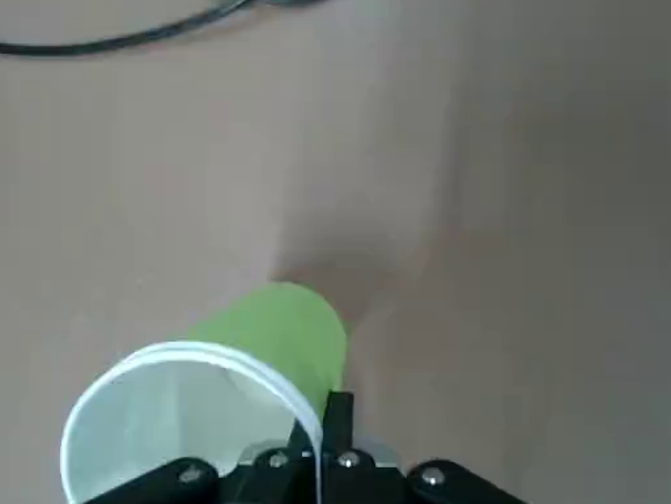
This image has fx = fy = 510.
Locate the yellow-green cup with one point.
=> column 204, row 385
